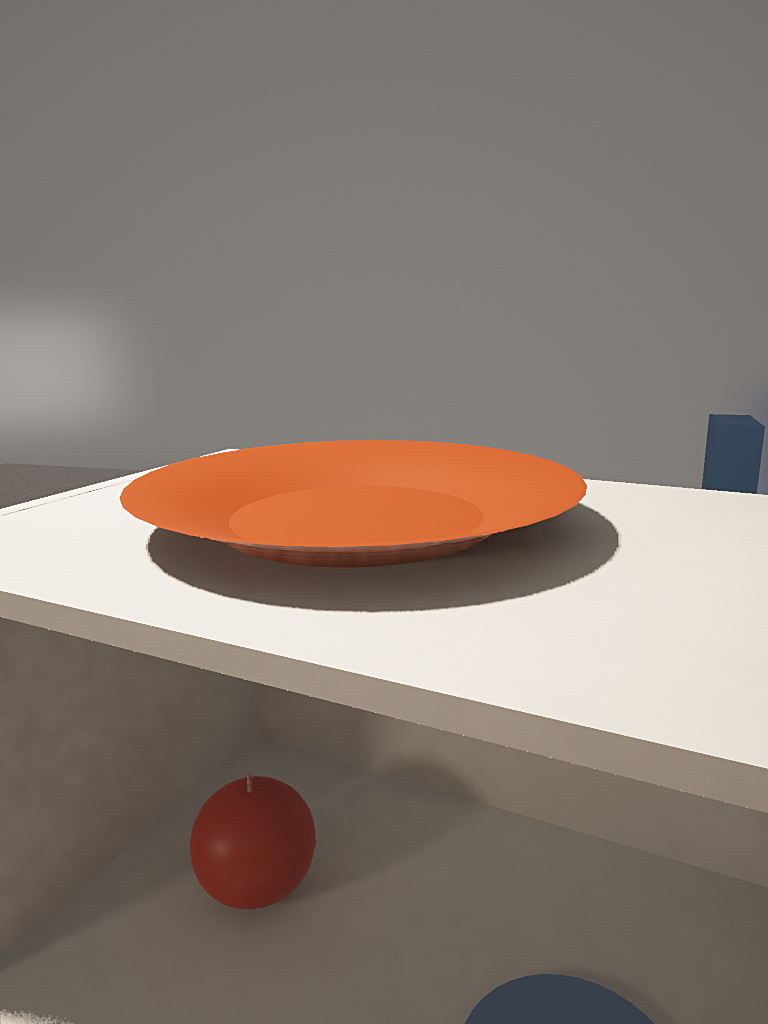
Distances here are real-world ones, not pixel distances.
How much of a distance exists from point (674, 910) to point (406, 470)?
0.27 m

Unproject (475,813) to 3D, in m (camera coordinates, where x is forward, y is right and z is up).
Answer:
(0.462, 0.057, -0.188)

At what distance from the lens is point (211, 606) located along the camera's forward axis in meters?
0.23

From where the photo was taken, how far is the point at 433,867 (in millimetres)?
418

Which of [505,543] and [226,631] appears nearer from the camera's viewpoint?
[226,631]

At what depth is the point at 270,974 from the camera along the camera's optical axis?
0.35 m

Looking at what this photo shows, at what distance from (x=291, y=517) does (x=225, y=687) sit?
0.23 metres

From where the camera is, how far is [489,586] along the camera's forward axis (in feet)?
0.80

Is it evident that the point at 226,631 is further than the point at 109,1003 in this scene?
No

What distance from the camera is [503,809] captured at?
1.527ft

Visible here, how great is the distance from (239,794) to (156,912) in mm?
77

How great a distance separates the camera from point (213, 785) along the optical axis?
493mm

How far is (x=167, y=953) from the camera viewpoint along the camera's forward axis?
0.36 m

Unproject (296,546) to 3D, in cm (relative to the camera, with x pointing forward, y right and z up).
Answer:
(22.6, -2.7, -1.1)

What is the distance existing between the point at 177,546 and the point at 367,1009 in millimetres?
227

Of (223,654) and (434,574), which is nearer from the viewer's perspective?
(223,654)

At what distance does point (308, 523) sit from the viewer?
12.05 inches
